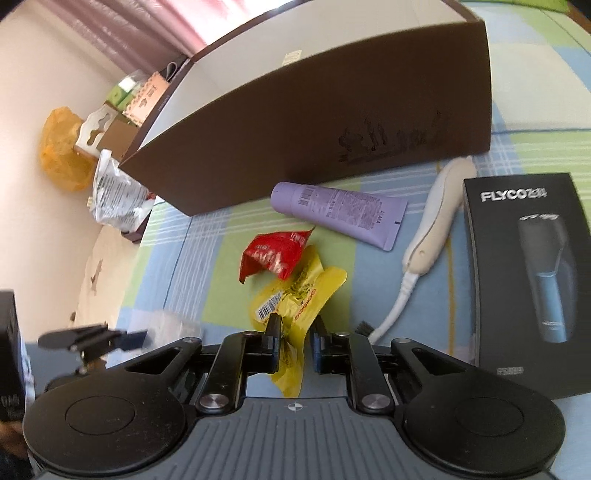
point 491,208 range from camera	124 millimeters
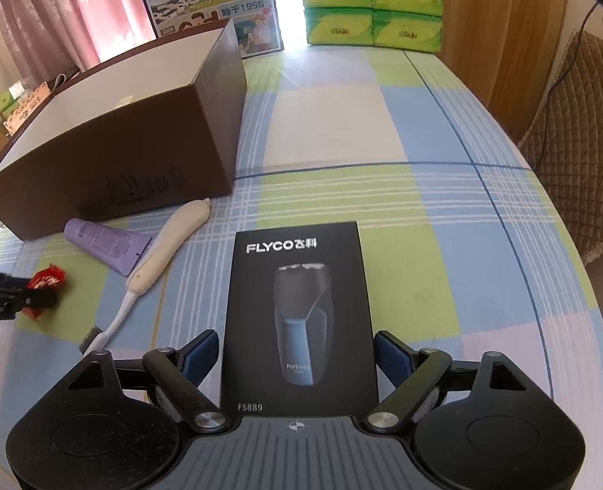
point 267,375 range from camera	113 millimeters
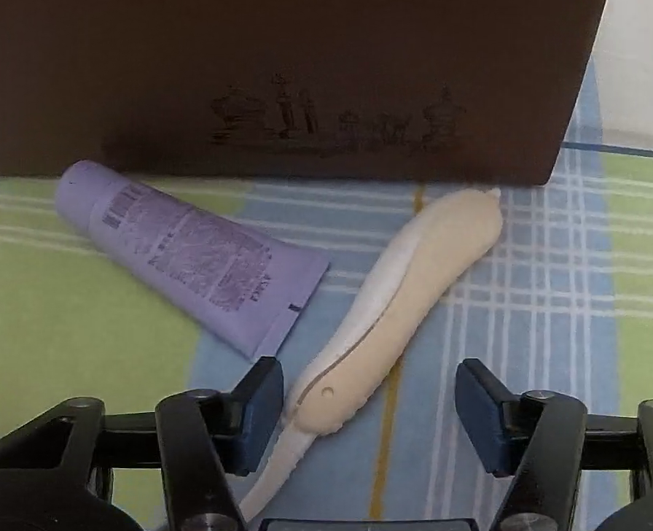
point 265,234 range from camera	203 millimeters
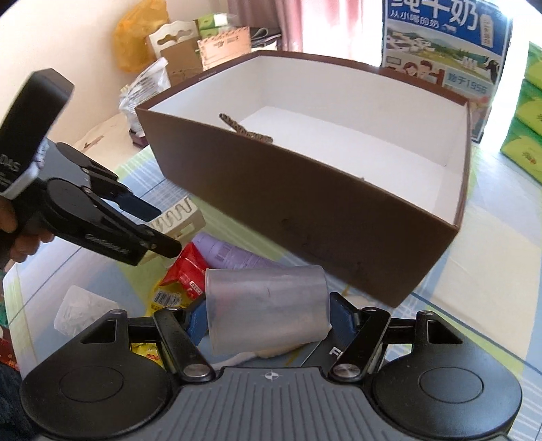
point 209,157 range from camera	224 millimeters
